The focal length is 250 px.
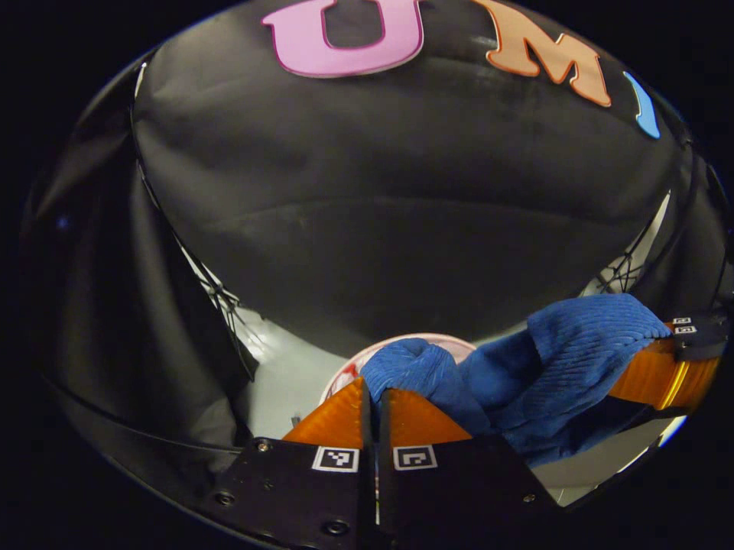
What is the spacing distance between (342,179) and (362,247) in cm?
16.7

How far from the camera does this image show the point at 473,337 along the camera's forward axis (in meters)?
0.79

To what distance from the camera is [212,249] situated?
1.677ft

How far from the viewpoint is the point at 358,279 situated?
57.2cm

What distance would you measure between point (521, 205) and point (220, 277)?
0.75m

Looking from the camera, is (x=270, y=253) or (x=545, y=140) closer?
(x=545, y=140)

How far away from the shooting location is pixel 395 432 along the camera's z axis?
8.6cm

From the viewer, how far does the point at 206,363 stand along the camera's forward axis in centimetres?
54.4

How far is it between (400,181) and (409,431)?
1.417ft

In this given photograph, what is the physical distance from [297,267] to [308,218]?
14.2 centimetres

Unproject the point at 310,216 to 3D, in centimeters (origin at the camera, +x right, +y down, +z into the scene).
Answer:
(-11.2, -13.2, 46.3)

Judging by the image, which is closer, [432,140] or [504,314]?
[432,140]

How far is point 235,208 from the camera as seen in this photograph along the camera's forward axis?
440 mm

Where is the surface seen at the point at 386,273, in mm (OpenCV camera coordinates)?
(45, -5, 559)

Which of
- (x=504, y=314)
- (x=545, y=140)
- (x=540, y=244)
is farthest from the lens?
(x=504, y=314)

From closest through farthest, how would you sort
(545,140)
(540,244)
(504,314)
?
(545,140), (540,244), (504,314)

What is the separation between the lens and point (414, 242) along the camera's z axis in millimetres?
501

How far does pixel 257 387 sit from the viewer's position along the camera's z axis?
2.491 feet

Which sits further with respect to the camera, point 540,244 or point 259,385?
point 259,385

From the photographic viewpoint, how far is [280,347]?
2.944 ft

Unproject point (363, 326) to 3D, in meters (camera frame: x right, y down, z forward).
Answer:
(-0.011, 0.174, 0.711)

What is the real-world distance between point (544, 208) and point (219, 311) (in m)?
0.91

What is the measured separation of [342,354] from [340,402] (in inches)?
31.24
